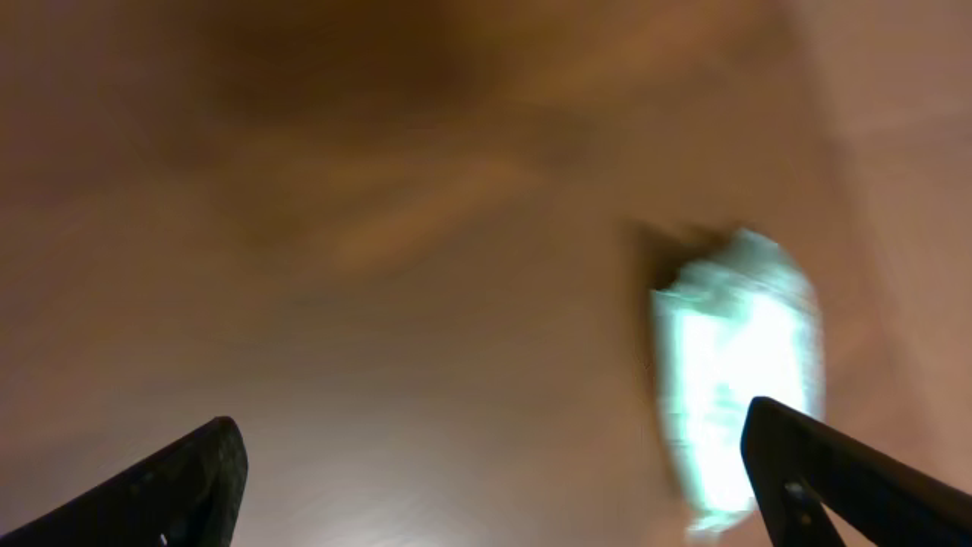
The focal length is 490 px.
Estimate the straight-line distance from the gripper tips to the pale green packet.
~18.0 centimetres
